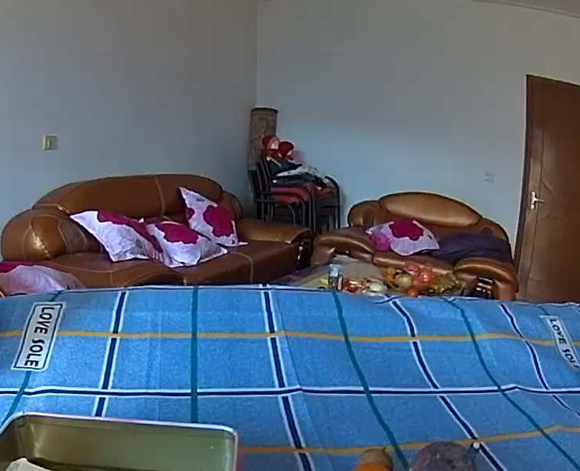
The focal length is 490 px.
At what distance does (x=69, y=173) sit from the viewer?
2.75 metres

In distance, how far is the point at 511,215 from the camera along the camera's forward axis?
402.7 centimetres

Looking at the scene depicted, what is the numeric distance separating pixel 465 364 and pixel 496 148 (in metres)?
4.05

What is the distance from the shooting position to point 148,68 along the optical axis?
3336 millimetres

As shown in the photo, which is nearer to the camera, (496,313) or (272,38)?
(496,313)

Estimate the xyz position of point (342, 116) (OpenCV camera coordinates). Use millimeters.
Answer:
(519, -1141, 4486)

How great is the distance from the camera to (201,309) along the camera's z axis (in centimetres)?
48.7

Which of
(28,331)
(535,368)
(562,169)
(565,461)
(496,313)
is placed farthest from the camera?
(562,169)

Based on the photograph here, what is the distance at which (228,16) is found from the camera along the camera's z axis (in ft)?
13.89

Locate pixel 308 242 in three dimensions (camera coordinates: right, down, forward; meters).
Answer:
(0.148, 0.053, 3.794)

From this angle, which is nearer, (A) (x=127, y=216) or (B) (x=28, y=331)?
(B) (x=28, y=331)

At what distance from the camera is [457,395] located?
0.43 meters

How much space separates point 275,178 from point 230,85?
3.234 feet

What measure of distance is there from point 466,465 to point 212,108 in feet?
13.46

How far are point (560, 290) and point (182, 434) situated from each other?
449.2 cm

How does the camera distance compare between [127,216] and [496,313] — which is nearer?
[496,313]

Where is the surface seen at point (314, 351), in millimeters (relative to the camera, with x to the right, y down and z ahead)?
(24, 111, 456)

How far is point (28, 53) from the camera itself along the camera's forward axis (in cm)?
237.2

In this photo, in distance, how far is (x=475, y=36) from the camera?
3991 millimetres

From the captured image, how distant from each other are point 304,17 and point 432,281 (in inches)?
132.88

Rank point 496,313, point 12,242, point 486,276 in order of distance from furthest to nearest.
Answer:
1. point 486,276
2. point 12,242
3. point 496,313

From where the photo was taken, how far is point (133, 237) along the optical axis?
91.23 inches

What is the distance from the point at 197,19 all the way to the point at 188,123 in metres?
0.97
